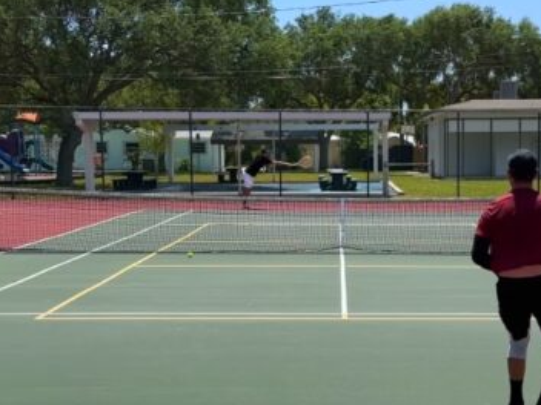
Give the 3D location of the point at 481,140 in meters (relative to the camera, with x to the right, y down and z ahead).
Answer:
(11.69, -3.46, 54.84)

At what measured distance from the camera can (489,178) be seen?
52.0 metres

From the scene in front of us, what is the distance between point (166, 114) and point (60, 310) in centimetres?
2545

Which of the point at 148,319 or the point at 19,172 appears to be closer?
the point at 148,319

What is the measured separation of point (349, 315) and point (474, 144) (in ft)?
146

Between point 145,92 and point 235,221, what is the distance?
38.9 m

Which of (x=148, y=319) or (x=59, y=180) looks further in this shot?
(x=59, y=180)

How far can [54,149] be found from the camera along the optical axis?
8117cm

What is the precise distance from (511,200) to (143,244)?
15.2 metres

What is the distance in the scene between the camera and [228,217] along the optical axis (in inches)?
1101

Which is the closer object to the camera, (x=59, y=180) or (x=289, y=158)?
(x=59, y=180)

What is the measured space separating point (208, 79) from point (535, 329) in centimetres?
3809

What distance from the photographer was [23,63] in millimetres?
48529

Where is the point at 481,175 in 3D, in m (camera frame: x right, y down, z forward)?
(11.59, -1.49, 54.33)

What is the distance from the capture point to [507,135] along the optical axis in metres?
54.2

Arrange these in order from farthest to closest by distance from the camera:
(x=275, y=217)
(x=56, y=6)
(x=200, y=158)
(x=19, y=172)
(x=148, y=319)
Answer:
(x=200, y=158) > (x=19, y=172) > (x=56, y=6) > (x=275, y=217) > (x=148, y=319)

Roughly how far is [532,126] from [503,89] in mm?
15543

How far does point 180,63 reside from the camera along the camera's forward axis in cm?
4696

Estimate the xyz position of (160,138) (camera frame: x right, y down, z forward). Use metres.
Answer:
(-6.87, -4.00, 64.48)

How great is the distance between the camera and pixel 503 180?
5018 centimetres

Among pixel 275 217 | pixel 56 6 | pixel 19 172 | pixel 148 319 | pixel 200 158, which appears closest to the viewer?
pixel 148 319

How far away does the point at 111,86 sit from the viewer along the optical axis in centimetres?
4918

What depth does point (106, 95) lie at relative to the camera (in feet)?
163
